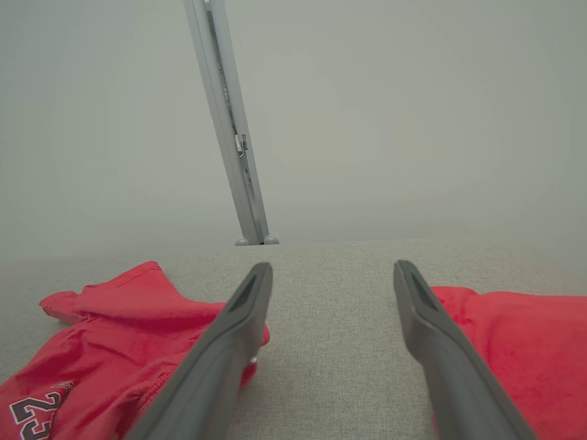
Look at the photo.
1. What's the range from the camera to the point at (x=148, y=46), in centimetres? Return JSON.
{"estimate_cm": 65.9}
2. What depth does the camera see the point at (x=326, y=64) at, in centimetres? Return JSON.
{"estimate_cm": 61.4}
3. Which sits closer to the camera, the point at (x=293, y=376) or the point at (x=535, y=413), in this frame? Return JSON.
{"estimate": "point at (x=535, y=413)"}
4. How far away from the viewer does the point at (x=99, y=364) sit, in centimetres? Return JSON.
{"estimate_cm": 27.7}
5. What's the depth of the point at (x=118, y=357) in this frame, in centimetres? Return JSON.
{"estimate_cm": 27.4}
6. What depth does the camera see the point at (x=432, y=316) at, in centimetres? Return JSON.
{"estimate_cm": 7.9}
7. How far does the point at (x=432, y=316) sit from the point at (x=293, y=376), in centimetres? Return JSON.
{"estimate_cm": 21.4}
